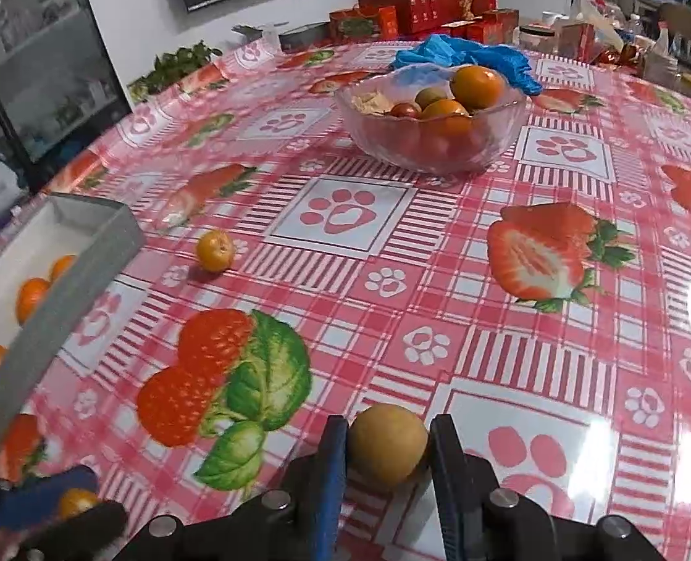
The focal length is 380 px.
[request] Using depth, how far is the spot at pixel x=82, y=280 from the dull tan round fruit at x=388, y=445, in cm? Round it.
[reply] 23
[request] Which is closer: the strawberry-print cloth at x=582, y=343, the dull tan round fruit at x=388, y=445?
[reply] dull tan round fruit
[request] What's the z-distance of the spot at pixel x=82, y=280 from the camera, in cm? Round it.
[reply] 21
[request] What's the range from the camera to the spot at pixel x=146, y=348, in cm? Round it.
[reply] 19
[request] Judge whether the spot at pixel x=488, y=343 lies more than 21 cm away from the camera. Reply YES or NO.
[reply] NO.
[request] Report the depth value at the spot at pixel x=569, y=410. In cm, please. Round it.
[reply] 12
